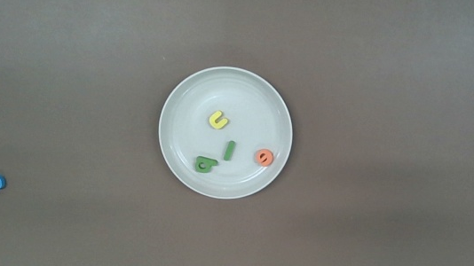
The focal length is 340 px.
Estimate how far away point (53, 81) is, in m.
0.51
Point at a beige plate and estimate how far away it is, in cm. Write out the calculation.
Location: (180, 140)
Edges: (158, 133), (292, 133)
Size in pixels = 292 - 158 = 134 px
True size ≈ 19.9 cm
Depth = focal length * true size / size in pixels = 340 * 19.9 / 134 = 50.5 cm
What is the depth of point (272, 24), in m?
0.50
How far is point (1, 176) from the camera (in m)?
0.55
